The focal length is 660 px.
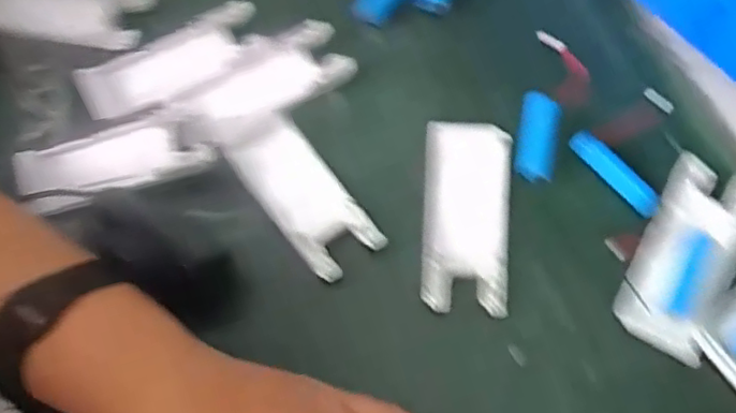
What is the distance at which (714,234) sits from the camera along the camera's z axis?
346 mm

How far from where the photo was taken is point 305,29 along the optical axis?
1.347 ft

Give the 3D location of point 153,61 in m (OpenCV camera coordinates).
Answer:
(-0.129, -0.088, 0.411)

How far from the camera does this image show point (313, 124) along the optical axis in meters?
0.426

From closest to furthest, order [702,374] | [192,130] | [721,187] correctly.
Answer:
1. [702,374]
2. [721,187]
3. [192,130]

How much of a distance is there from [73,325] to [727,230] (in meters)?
0.327

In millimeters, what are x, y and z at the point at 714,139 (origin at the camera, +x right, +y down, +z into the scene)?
(196, -38, 362)

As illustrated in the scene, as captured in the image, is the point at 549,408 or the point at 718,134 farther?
the point at 718,134

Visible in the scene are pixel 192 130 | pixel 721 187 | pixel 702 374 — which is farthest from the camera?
pixel 192 130

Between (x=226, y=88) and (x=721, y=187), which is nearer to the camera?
(x=721, y=187)

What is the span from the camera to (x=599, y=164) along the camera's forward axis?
1.196ft

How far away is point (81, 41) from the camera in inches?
16.73

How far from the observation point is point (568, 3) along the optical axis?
398 mm

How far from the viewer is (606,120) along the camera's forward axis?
374mm

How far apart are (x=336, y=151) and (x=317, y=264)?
10.4 cm

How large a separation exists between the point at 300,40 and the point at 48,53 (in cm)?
15.6

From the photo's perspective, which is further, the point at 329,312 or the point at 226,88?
the point at 226,88

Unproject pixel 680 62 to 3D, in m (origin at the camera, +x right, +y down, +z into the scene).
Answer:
(0.188, -0.087, 0.386)

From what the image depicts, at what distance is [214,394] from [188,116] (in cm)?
16.5

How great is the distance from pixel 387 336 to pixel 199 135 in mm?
160

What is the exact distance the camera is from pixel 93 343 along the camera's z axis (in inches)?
11.45

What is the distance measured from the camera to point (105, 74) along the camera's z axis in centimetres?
40.8

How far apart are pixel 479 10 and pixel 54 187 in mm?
269
